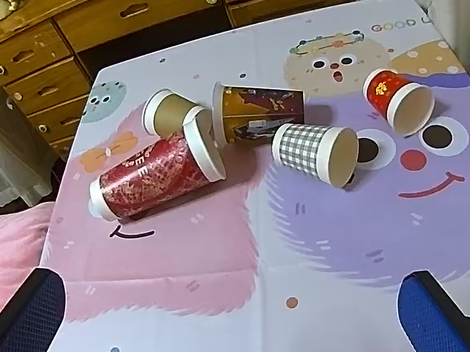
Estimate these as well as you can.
Let me know the depth of the small red cup at pixel [399, 100]. Answer: 0.550 metres
Do you think the dark printed cup at pixel [259, 111] or the grey checked cup at pixel [313, 151] is closer to the camera? Answer: The grey checked cup
Does the grey checked cup at pixel [313, 151] fit in 0.036 metres of space side to side? True or false? Answer: False
Okay, and how long is the grey checked cup at pixel [313, 151]? Answer: 0.125 metres
Which is farther out, the tall red patterned cup at pixel [157, 177] or the plain brown cup at pixel [169, 111]? Answer: The plain brown cup
